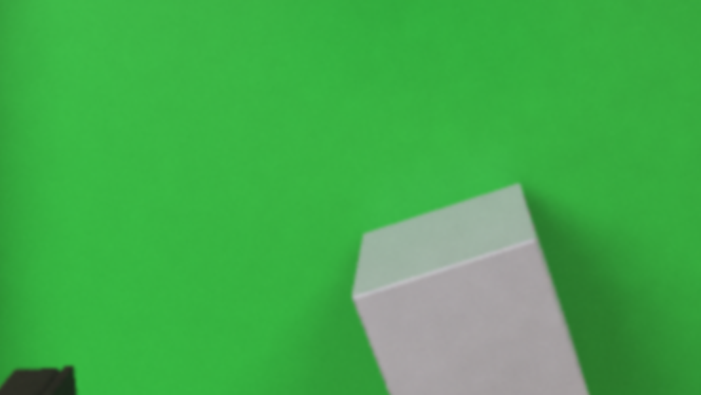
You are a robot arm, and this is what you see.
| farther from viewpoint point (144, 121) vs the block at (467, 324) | point (144, 121) |
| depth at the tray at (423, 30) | 244 mm |
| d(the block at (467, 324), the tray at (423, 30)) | 70 mm |
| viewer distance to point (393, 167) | 255 mm |
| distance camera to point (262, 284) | 266 mm |
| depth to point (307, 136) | 254 mm |
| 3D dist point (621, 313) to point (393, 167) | 69 mm |
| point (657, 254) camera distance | 256 mm |
